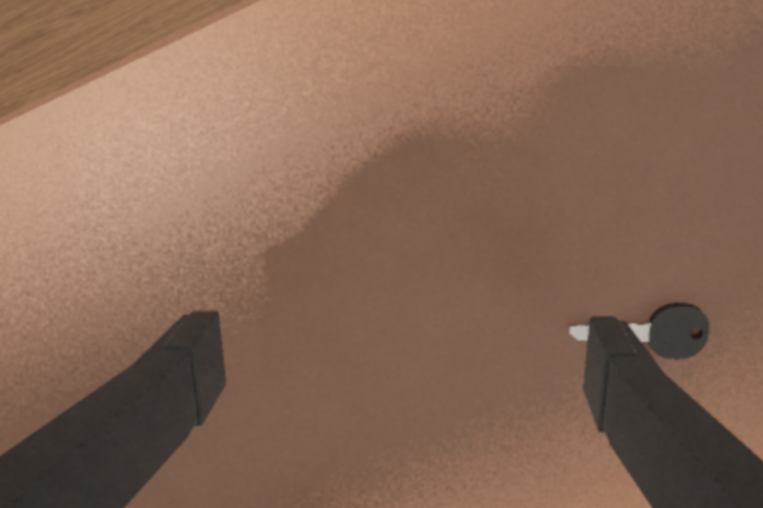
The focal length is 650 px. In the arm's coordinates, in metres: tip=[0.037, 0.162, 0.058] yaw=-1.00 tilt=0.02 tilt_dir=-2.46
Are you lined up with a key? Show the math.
Key: at (666, 330)
Where the gripper would land: (409, 302)
Offset right in the image: about 0.081 m
Offset up in the image: about -0.008 m
Image right, in the arm's axes = (cos(yaw), sin(yaw)) = (cos(-1.00), sin(-1.00)) = (0.540, -0.841)
Image up, in the arm's axes = (-sin(yaw), cos(yaw)) = (0.841, 0.540)
Move = offset right * image right + offset up * image up = 0.081 * (0.540, -0.841) + (-0.008) * (0.841, 0.540) = (0.037, -0.072) m
New position = tip + move = (0.037, 0.162) + (0.037, -0.072) = (0.074, 0.090) m
Length of the move = sqrt(0.037^2 + (-0.072)^2) = 0.081 m
Lined up (within 0.02 m)? 0.081 >= 0.02, so no
